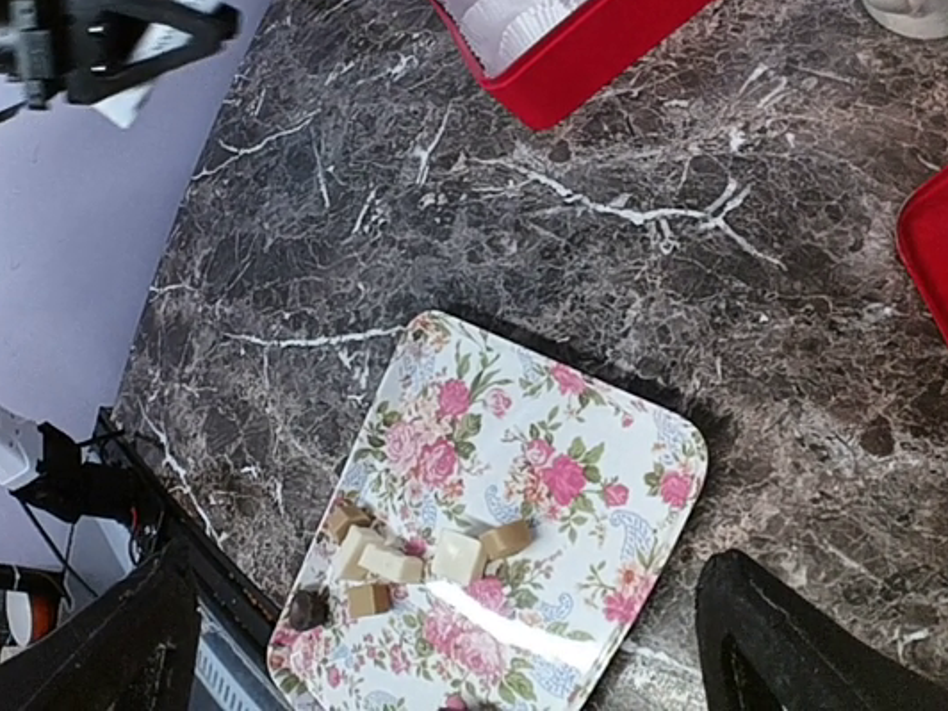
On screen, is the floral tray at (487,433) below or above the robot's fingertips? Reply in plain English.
The floral tray at (487,433) appears above the robot's fingertips in the image.
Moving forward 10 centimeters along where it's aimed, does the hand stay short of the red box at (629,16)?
Yes.
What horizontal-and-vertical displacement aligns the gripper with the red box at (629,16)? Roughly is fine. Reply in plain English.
11 centimeters to the right and 9 centimeters up, roughly.
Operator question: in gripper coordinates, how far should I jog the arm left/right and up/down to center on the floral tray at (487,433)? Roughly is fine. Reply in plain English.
The alignment correction needed for the floral tray at (487,433) in the gripper's frame is 2 centimeters to the right and 14 centimeters down.
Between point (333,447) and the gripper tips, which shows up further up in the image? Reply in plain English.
In the image, point (333,447) appears further up.
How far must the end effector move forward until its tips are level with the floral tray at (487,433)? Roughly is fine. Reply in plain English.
The floral tray is 21 centimeters ahead.
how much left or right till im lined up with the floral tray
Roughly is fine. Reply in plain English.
About 2 centimeters to the right, I think.
